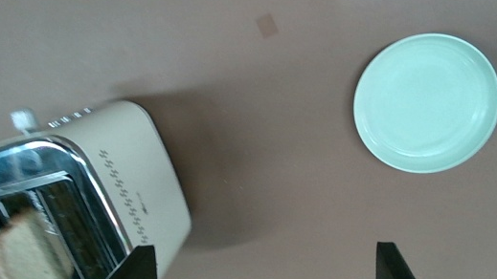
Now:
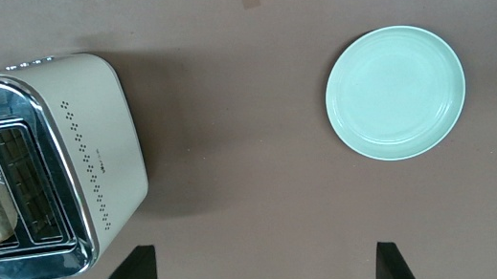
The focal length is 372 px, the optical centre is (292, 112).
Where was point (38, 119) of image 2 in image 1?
[81, 171]
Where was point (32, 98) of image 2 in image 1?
[73, 152]
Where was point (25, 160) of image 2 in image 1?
[73, 210]
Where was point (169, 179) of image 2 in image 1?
[210, 211]
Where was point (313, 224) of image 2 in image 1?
[358, 244]
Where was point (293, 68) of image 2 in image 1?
[318, 90]
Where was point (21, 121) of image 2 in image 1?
[66, 175]
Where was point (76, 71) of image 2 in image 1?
[111, 119]
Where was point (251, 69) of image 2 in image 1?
[277, 96]
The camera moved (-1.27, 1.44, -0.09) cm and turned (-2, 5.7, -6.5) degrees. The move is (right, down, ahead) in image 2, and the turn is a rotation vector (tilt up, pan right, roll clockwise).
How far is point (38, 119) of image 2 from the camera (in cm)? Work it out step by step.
In image 1: (81, 171)
Lens distortion: small
With the camera's turn undone = (81, 171) rotated by (2, -5.7, 6.5) degrees = (25, 133)
Parallax in y = 133 - 119 = 14 px
Pixels from centre = 133 - 112 = 21 px
Depth = (focal length * move down - pixels from centre * move ahead) / parallax = (372 * 1.44 - 21 * (-0.09)) / 14 = (535.68 - (-1.89)) / 14 = 537.57 / 14 = 38.4 cm
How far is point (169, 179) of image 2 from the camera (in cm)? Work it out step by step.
In image 1: (210, 211)
Lens distortion: small
With the camera's turn undone = (210, 211) rotated by (2, -5.7, 6.5) degrees = (161, 188)
Parallax in y = 188 - 179 = 9 px, too small to triangulate
Depth by eye ≈ 59.6 cm
